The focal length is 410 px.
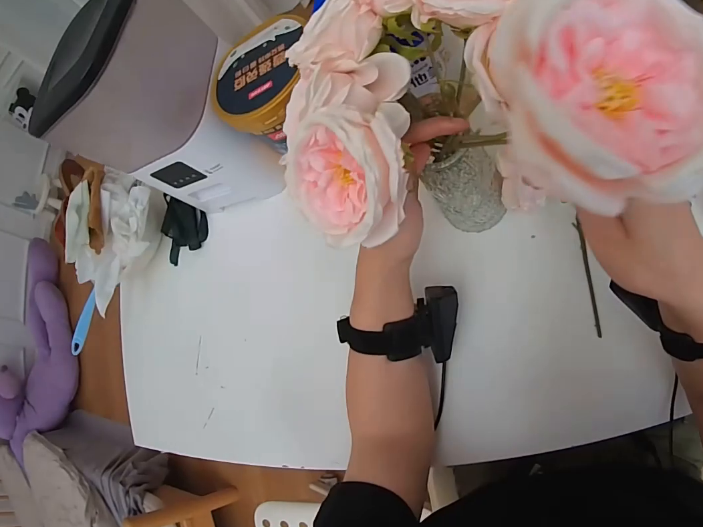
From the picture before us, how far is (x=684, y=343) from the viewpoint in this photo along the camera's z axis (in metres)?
0.200

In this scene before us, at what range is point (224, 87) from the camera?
0.387 m

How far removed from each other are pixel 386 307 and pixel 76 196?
53.5 cm

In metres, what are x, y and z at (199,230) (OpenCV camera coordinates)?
(-0.232, -0.044, 0.592)

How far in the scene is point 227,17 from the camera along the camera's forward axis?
1.321 meters

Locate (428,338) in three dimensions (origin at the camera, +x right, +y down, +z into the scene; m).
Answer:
(0.068, 0.068, 0.365)

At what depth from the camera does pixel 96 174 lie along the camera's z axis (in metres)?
0.542

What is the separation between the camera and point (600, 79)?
10.1cm

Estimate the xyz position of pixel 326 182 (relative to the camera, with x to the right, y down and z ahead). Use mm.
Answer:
(-15, -47, 239)

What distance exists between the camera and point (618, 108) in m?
0.100

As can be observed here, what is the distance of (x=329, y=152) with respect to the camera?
228mm

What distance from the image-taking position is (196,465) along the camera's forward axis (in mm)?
1342

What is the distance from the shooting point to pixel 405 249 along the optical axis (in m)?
0.317

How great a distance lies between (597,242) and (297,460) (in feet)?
1.511
